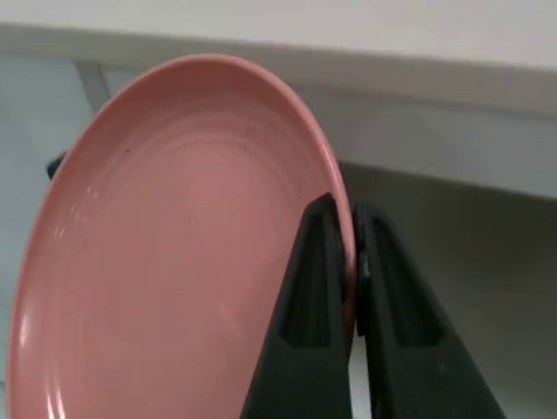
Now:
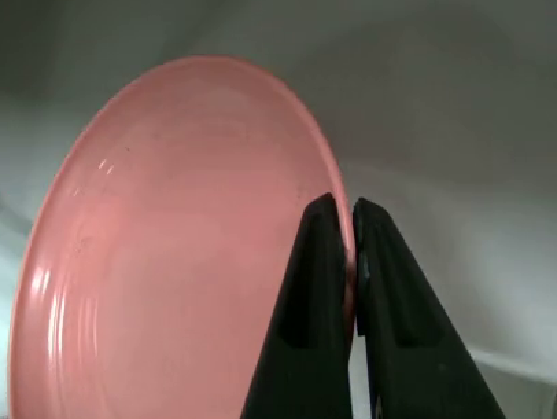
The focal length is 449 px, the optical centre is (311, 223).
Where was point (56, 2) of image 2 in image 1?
hidden
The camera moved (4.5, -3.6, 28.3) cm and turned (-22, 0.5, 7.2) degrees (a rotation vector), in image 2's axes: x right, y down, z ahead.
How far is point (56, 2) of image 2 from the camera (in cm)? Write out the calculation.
Same point in image 1: hidden, so can't triangulate
Depth: about 33.1 cm
